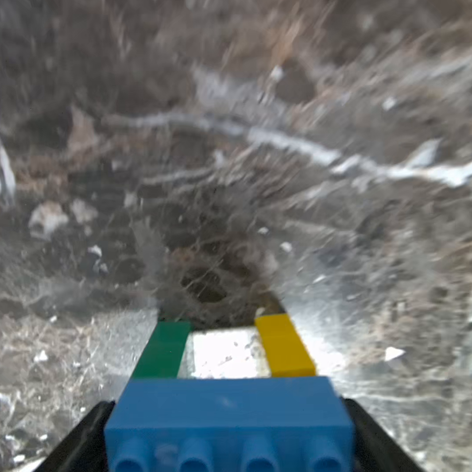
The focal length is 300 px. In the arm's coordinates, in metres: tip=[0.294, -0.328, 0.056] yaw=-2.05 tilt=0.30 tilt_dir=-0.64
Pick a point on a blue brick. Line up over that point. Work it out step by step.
Blue brick: at (229, 427)
Spot straight below the gripper: (216, 345)
Offset right in the picture ~ 0.001 m
Offset up in the picture ~ 0.011 m (measured parallel to the ground, though from here the point appears below the landing spot)
Picture right, in the arm's axes = (cos(yaw), sin(yaw)) = (cos(-2.05), sin(-2.05)) = (-0.461, -0.887)
Picture up, in the arm's axes = (-sin(yaw), cos(yaw)) = (0.887, -0.461)
Move = offset right * picture right + offset up * picture up = 0.001 * (-0.461, -0.887) + 0.011 * (0.887, -0.461) = (0.009, -0.006) m
Goal = tip + move = (0.294, -0.328) + (0.009, -0.006) = (0.303, -0.334) m
Distance to move = sqrt(0.009**2 + (-0.006)**2) = 0.011 m
Lined up before the move (within 0.02 m)? 0.011 < 0.02, so yes
